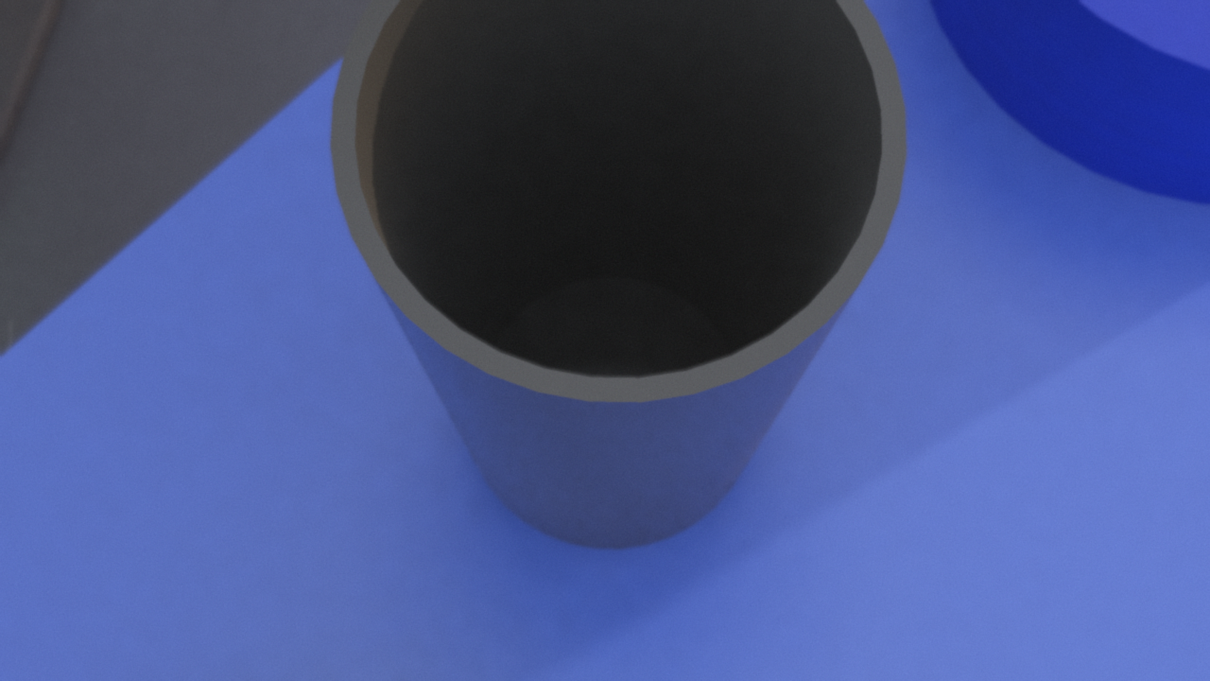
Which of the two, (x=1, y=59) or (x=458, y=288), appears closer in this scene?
(x=458, y=288)

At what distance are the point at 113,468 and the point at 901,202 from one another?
0.14 meters

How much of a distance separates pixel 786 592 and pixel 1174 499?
0.216 ft

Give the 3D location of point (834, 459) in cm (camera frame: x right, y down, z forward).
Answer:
(3.8, 2.0, 38.8)

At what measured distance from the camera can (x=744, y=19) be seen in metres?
0.31

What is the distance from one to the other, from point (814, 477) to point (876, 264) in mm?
39

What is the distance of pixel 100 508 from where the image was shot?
1.262 ft

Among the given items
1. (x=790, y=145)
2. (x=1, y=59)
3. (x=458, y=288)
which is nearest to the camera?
(x=790, y=145)

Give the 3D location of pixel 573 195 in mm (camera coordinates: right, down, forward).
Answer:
(-5, -23, 366)

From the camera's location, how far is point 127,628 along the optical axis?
1.241 ft

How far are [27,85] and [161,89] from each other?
0.04 meters

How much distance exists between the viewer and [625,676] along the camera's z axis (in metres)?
0.38

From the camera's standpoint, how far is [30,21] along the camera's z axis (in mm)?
727

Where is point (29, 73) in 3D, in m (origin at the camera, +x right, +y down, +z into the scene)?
(-0.177, -0.082, 0.726)

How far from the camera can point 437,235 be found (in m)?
0.34

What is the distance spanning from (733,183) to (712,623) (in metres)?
0.07

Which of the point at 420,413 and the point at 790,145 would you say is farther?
the point at 420,413

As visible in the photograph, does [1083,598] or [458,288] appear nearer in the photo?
[458,288]

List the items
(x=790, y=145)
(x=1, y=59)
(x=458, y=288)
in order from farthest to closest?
(x=1, y=59)
(x=458, y=288)
(x=790, y=145)

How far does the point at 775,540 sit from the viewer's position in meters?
0.38

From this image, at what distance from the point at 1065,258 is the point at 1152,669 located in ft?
0.23

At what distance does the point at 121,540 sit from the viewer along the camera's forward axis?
38.3 cm

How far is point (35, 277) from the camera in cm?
71.0
